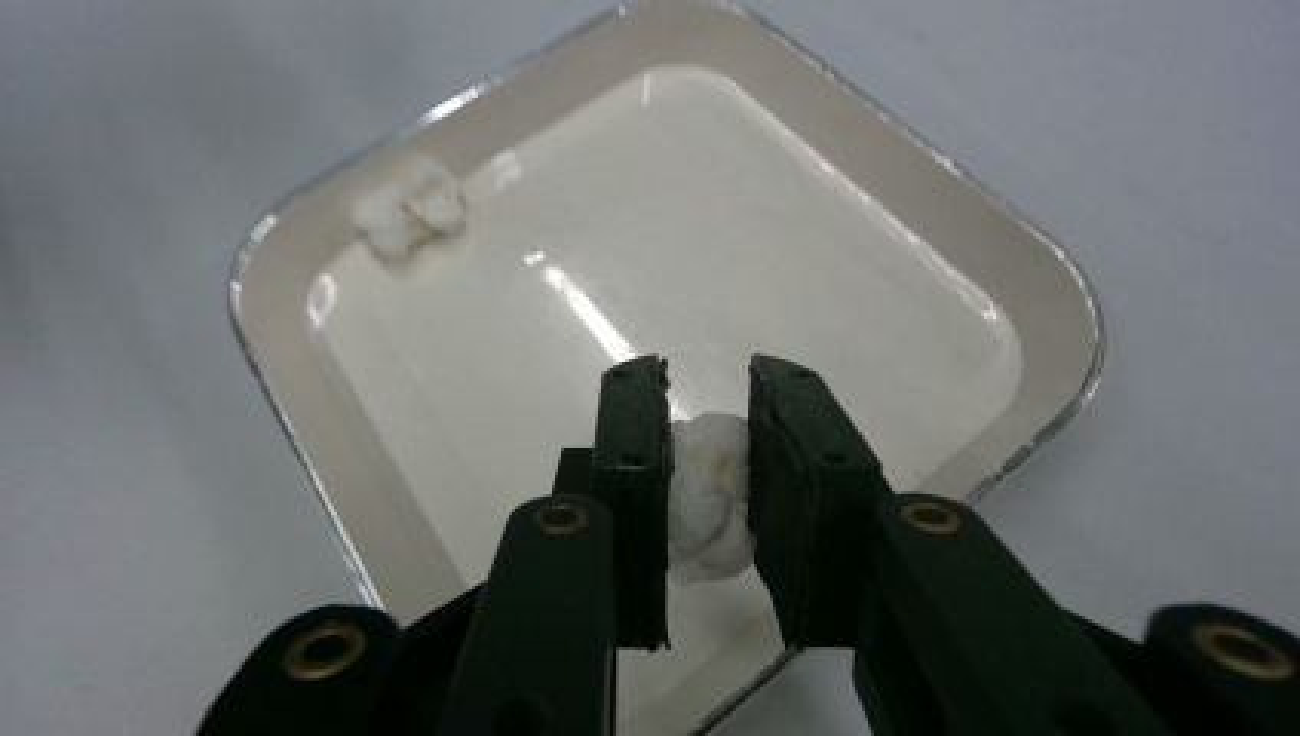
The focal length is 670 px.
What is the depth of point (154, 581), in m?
0.143
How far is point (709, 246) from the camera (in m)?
0.165
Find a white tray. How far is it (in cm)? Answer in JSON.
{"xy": [718, 219], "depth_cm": 16.8}
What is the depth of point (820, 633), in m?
0.077
